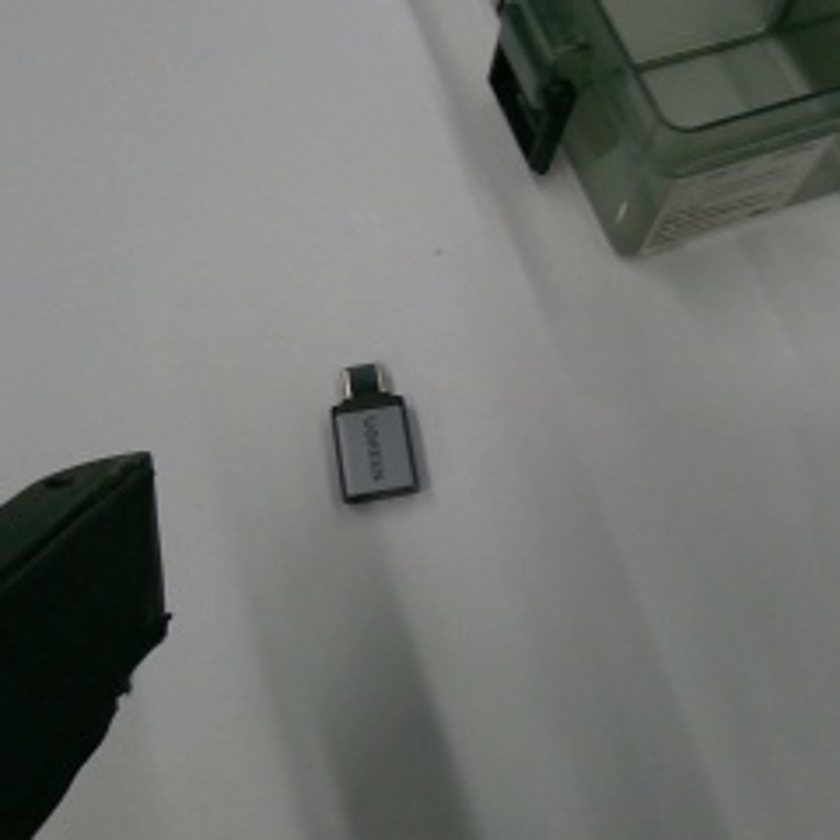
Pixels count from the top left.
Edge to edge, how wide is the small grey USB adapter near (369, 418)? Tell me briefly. Edge to edge, the small grey USB adapter near (369, 418) spans 0.6 inches.
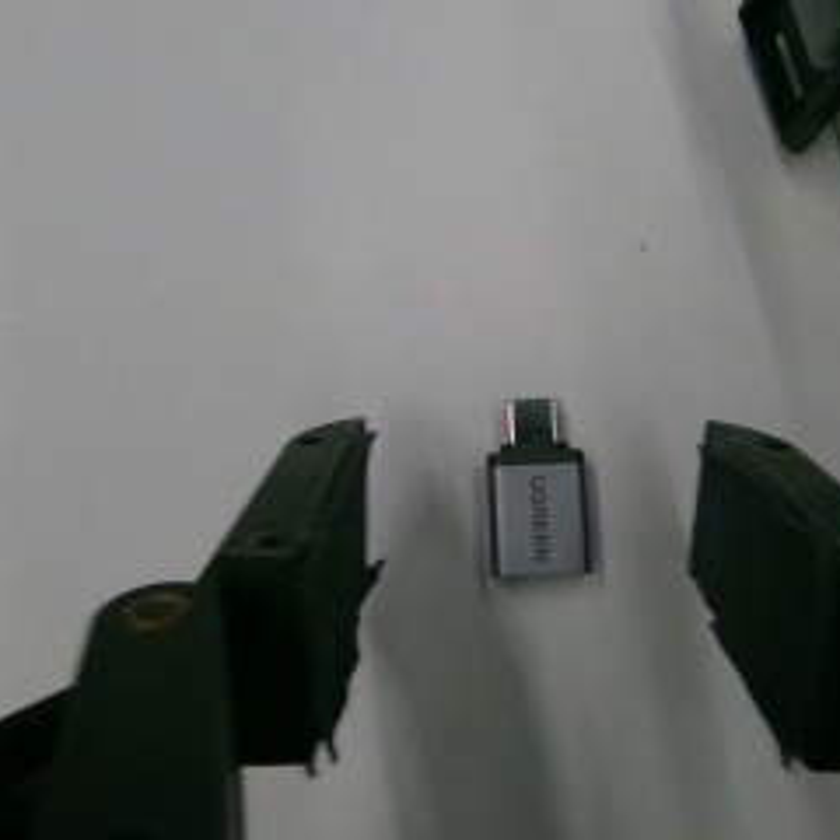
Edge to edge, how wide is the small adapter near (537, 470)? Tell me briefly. Edge to edge, the small adapter near (537, 470) spans 0.5 inches.
